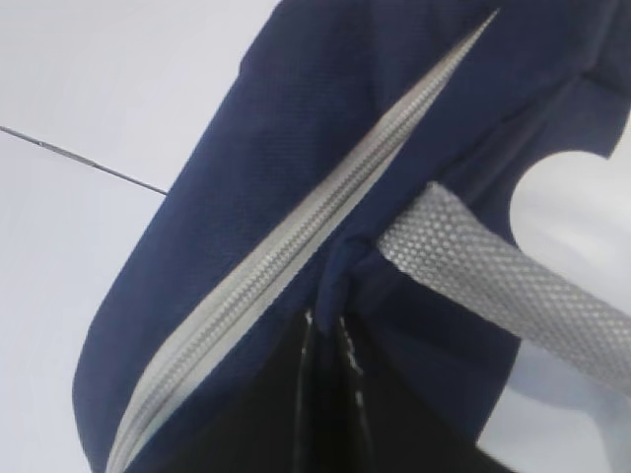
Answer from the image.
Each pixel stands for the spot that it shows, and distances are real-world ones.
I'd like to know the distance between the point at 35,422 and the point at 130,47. 29.5 cm.
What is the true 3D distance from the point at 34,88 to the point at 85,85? 3.6 cm.
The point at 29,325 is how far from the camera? 35.3 cm.
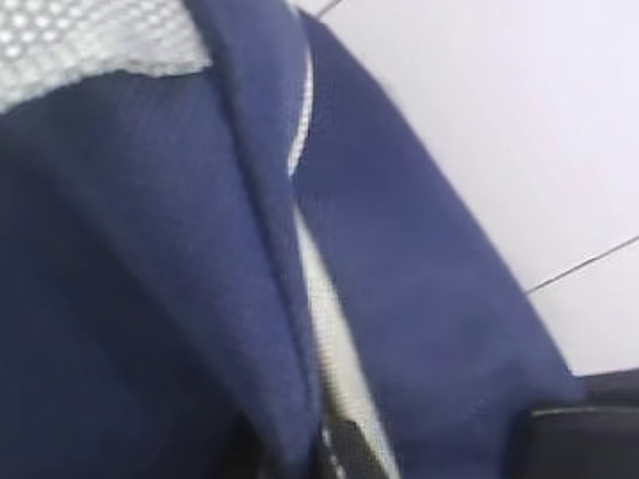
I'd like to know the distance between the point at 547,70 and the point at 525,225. 15.0 cm.
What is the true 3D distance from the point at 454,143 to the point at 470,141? 1.6 cm.
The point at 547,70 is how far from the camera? 78.6 cm.
